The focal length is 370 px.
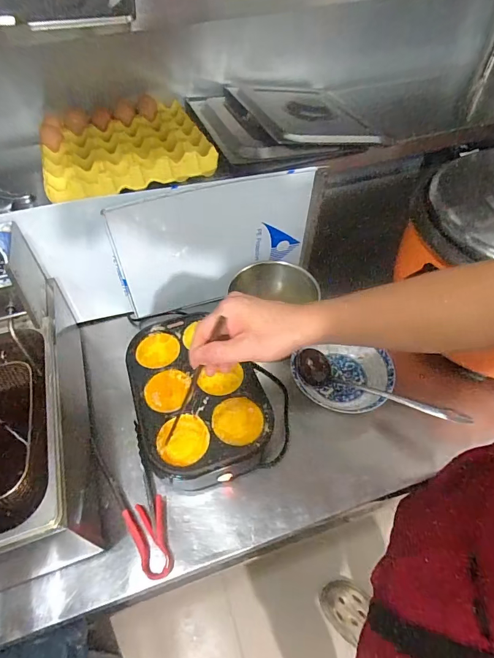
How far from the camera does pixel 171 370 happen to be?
25.34 inches

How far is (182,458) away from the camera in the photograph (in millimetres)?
550

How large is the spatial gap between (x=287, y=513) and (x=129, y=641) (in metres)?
0.907

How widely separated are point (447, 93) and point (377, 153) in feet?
2.026

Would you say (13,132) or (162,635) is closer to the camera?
(13,132)

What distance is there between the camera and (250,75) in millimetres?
896

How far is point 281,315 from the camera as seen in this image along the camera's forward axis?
15.31 inches

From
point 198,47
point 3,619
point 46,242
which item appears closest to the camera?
point 3,619

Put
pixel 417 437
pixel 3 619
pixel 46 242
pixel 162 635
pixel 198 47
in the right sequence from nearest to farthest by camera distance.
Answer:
pixel 3 619
pixel 46 242
pixel 417 437
pixel 198 47
pixel 162 635

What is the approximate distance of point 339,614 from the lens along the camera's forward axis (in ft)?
3.644

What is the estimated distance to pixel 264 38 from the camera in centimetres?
78.2

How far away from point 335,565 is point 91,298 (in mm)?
1136

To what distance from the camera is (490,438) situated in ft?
2.264

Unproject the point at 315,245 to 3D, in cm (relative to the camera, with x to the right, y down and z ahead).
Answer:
(14.7, -18.4, 81.4)

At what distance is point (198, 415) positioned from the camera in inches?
23.45

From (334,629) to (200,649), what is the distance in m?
0.391

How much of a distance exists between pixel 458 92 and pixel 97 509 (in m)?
1.400

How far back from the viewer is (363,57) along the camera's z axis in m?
0.918

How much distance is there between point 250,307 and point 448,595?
0.347 m

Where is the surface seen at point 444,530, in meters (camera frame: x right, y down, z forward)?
(0.225, 0.231, 0.452)

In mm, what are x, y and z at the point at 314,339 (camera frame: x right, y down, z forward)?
(70, 11, 400)

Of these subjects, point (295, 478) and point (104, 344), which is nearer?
point (295, 478)
